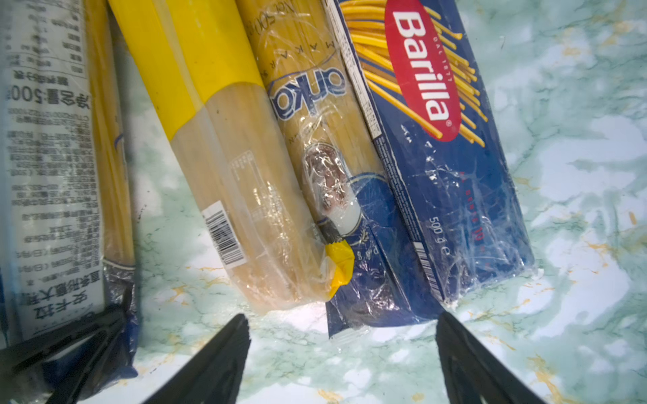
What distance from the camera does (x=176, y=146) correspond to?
13.9cm

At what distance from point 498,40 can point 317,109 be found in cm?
14.6

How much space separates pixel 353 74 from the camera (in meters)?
0.141

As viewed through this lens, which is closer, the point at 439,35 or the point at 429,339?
the point at 439,35

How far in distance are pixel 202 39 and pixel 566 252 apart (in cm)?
28.1

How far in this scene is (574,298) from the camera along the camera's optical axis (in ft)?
0.587

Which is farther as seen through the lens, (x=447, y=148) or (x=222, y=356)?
(x=447, y=148)

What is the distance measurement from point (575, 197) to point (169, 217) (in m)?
0.312

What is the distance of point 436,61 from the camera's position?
0.415 ft

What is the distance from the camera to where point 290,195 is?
0.418 feet

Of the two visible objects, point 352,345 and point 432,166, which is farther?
point 352,345

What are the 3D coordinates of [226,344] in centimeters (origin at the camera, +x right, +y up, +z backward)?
(-4.0, -4.9, -7.8)

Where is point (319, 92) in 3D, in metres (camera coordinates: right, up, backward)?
(-0.013, 0.058, -0.134)

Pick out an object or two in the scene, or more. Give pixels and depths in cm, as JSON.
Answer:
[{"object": "blue-ended bag", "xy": [367, 273], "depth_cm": 13.5}]

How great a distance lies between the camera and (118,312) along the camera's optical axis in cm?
14.9

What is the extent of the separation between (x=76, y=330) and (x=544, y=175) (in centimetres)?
32.3

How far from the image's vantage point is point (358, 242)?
137 mm

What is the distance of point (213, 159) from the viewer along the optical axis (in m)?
0.126
